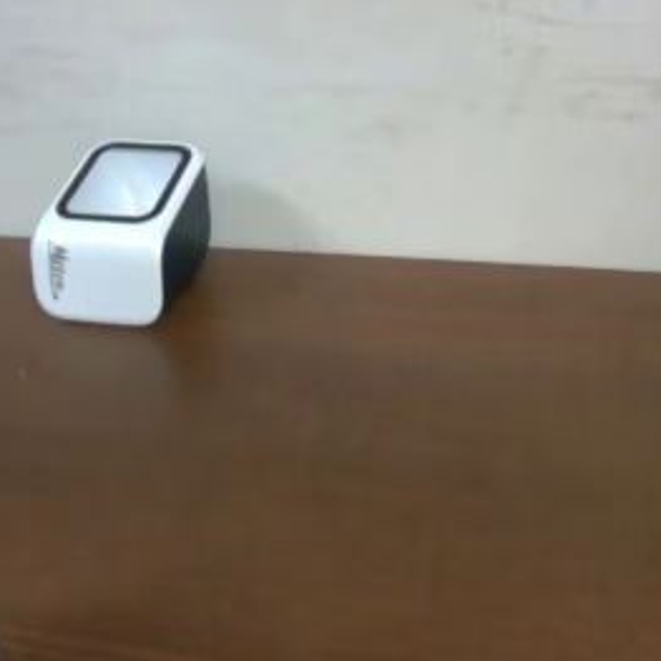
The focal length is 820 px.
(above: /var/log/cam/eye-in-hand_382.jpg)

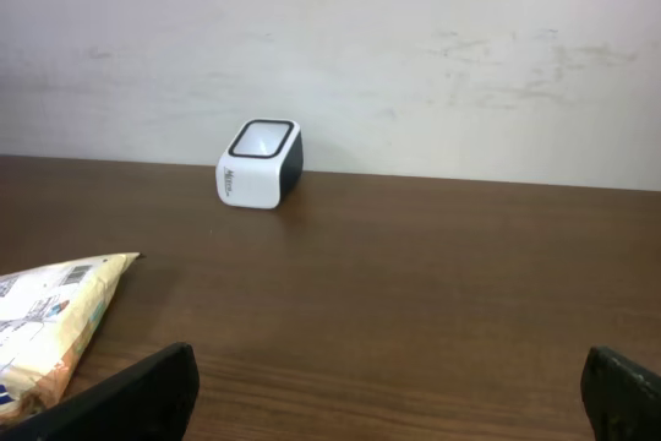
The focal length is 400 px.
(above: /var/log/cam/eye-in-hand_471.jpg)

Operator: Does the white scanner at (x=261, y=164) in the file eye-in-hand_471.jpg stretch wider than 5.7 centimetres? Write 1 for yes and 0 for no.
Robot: 1
